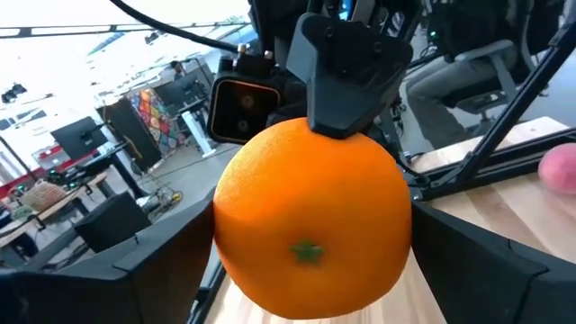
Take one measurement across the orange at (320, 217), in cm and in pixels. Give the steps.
Real span: about 6.6 cm
Opposite edges: (215, 223), (410, 213)
Span in the image = sqrt((410 - 215)^2 + (223 - 213)^2) = 195 px
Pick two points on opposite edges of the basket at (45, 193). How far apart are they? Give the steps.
Real span: about 30.5 cm
Opposite edges: (31, 206), (55, 185)
Span in the image = sqrt((55 - 31)^2 + (206 - 185)^2) = 32 px
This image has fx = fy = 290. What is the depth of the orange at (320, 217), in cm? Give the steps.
Distance from the camera = focal length * real span / span in the image = 290 * 6.6 / 195 = 9.8 cm
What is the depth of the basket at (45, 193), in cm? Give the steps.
Distance from the camera = focal length * real span / span in the image = 290 * 30.5 / 32 = 276.4 cm
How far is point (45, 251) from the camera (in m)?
2.82
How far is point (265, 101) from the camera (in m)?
0.21
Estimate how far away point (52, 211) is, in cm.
273.8
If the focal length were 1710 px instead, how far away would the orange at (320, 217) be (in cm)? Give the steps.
Distance from the camera = focal length * real span / span in the image = 1710 * 6.6 / 195 = 57.9 cm
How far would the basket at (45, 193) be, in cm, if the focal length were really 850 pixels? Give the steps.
Distance from the camera = focal length * real span / span in the image = 850 * 30.5 / 32 = 810.2 cm
